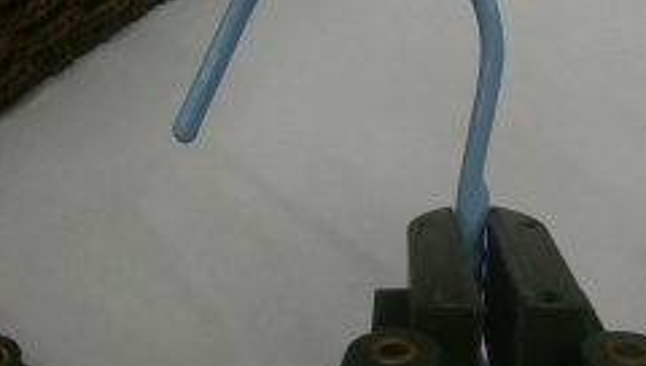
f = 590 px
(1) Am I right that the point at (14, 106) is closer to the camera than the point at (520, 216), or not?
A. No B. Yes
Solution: A. No
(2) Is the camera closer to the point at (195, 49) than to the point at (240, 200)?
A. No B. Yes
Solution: A. No
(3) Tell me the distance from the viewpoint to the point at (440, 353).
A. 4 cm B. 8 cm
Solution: B. 8 cm
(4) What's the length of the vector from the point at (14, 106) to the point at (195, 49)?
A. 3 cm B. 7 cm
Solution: B. 7 cm
